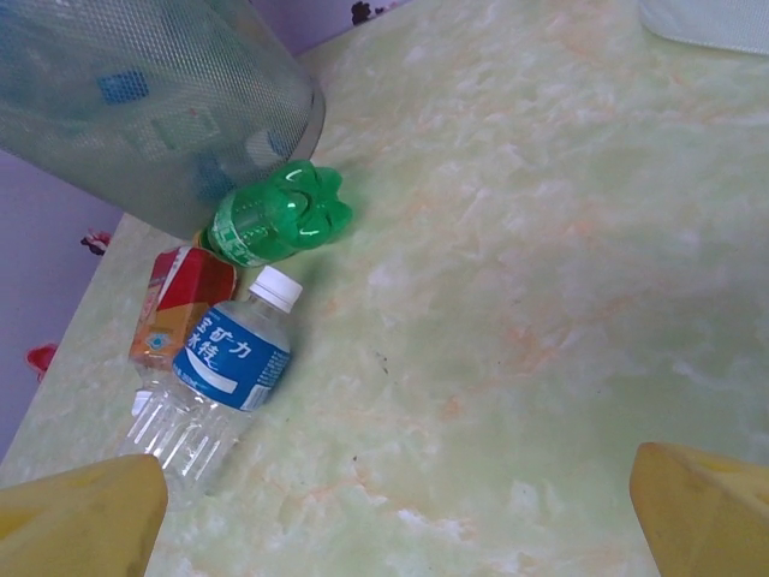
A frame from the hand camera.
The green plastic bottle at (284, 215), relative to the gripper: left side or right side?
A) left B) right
A)
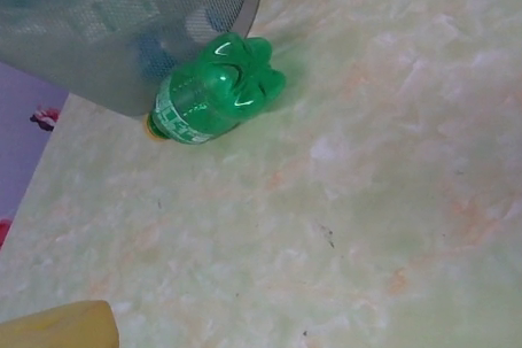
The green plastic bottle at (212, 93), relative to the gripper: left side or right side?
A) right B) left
B)
